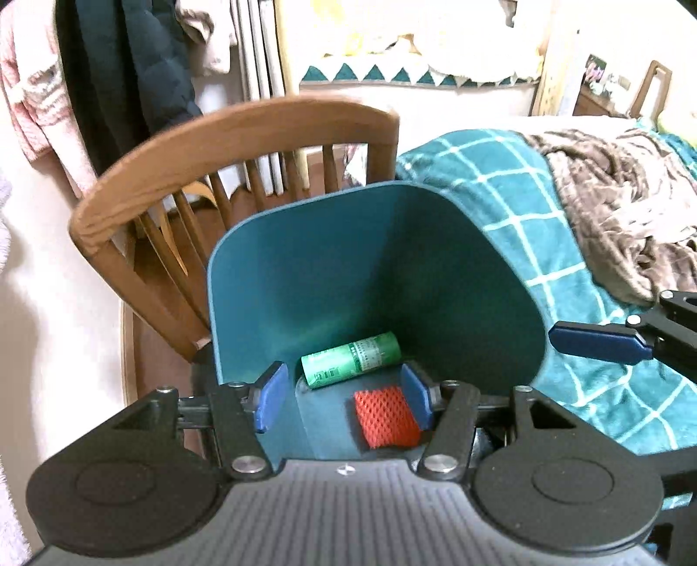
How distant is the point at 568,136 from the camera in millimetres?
590

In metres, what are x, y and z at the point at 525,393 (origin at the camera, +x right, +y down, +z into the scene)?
(0.055, 0.032, 0.085)

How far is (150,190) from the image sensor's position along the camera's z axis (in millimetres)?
329

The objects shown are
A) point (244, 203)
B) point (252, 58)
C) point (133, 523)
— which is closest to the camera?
point (133, 523)

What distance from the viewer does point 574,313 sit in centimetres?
39.6

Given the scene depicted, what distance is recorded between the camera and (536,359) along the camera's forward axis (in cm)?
19.3

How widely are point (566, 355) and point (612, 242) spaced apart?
21.1 cm

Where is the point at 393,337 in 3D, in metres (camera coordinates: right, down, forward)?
(0.067, 0.071, 0.463)

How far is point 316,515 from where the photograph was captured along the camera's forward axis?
4.1 cm

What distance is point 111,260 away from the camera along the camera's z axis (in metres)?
0.326

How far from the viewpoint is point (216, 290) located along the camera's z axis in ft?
0.757

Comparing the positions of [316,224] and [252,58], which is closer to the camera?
[316,224]

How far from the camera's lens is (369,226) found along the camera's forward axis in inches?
12.93

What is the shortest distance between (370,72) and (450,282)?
131.1cm

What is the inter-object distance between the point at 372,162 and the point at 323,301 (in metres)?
0.208

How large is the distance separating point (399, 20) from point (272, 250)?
148.1cm

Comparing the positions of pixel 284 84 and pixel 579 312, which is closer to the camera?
pixel 579 312

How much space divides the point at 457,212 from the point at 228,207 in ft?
1.012

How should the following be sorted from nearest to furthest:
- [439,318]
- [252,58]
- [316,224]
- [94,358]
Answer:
[316,224] < [439,318] < [94,358] < [252,58]

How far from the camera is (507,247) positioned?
440mm

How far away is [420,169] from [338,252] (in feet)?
1.054

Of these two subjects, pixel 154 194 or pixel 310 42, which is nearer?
pixel 154 194

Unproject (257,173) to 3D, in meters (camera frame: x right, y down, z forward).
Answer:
(-0.124, -0.157, 0.417)
